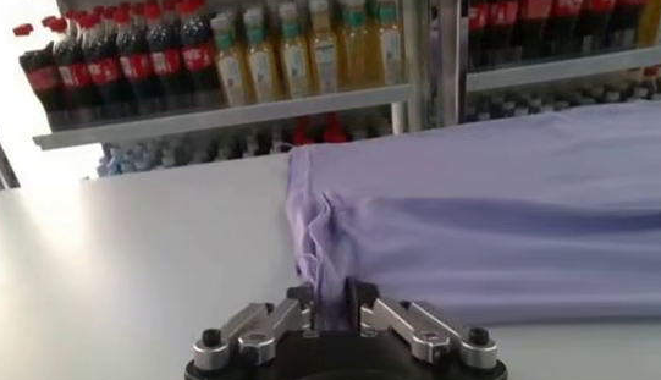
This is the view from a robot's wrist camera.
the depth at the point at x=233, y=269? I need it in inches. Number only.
10.5

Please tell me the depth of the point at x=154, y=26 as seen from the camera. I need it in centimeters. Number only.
84.3

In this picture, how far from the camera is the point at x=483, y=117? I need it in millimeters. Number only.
1121

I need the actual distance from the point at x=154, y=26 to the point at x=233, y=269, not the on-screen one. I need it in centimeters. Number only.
77.1

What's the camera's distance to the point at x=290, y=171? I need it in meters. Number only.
0.383

